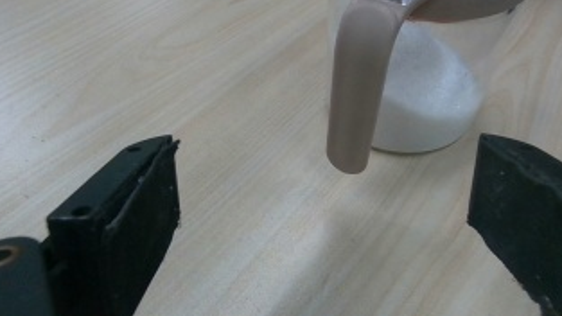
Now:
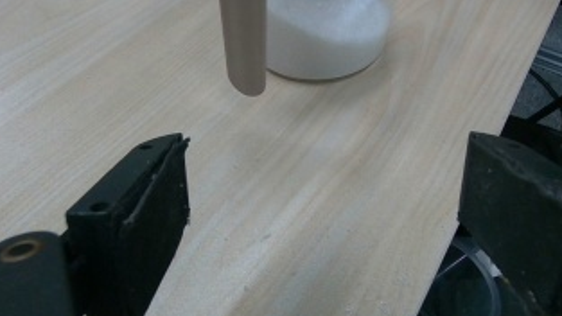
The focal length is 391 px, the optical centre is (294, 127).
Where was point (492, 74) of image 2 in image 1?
out of view
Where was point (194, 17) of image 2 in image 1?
[275, 81]
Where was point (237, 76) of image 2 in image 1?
[337, 152]
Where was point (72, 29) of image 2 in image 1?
[158, 92]
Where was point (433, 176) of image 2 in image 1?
hidden
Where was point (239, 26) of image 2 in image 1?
[352, 110]
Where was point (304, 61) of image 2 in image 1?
[396, 135]
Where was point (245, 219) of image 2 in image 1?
[345, 308]
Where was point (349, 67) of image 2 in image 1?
[441, 140]
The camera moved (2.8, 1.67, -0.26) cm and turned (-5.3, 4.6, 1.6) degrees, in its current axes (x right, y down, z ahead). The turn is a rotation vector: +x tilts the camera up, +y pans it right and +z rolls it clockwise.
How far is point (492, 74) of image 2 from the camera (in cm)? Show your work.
Match in image 1: out of view, so can't triangulate
Estimated depth ~ 20.4 cm
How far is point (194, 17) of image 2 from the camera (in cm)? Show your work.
Match in image 1: (275, 81)
Lens distortion: small
With the camera's turn undone = (275, 81) rotated by (5.3, -4.6, -1.6) degrees = (241, 44)
Parallax in x = 241 - 194 = 47 px
Pixels from centre = 241 - 294 = -53 px
Depth = (focal length * move right - pixels from centre * move ahead) / parallax = (391 * 2.8 - (-53) * (-0.26)) / 47 = (1094.8 - 13.78) / 47 = 1081.02 / 47 = 23.0 cm
